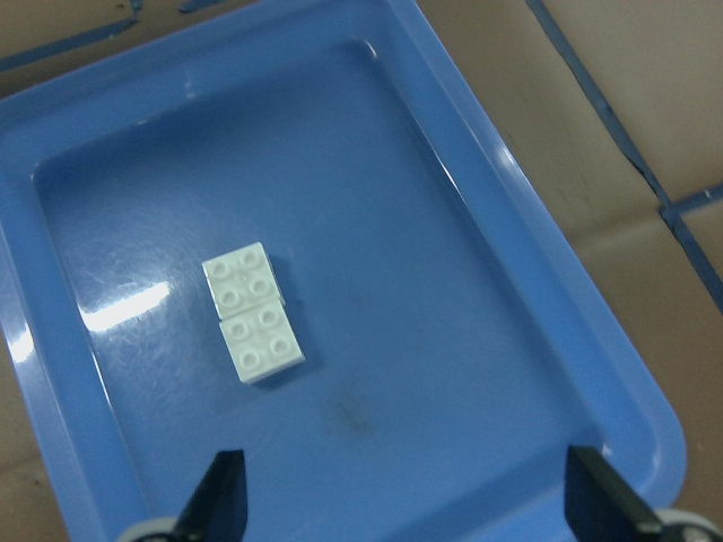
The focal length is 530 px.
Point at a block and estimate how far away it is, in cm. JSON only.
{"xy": [260, 338], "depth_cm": 25.9}
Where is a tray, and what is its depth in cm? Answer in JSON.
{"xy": [312, 129], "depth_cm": 31.3}
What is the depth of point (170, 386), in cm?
27.1
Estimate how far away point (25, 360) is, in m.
0.246
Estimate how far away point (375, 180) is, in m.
0.304
